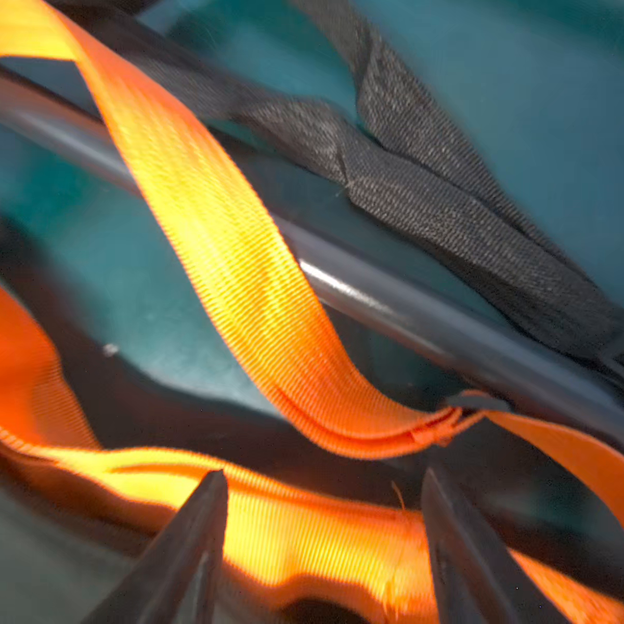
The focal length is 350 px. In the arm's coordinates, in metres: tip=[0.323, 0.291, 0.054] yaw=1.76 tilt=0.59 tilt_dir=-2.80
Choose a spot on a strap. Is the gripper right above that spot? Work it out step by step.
Strap: at (309, 544)
Spot straight below the gripper: (337, 457)
Error right in the picture ≈ -0.008 m
Error up in the picture ≈ -0.019 m
Picture right, in the arm's axes = (cos(yaw), sin(yaw)) = (cos(1.76), sin(1.76)) = (-0.188, 0.982)
Picture up, in the arm's axes = (-sin(yaw), cos(yaw)) = (-0.982, -0.188)
Move = error right × picture right + error up × picture up = -0.008 × (-0.188, 0.982) + (-0.019) × (-0.982, -0.188) = (0.020, -0.004) m
Target = tip + move = (0.323, 0.291) + (0.020, -0.004) = (0.343, 0.287) m
Length of the move = √(0.020² + (-0.004)²) = 0.02040 m
Lined up (within 0.02 m)? 0.02040 ≥ 0.02, so no
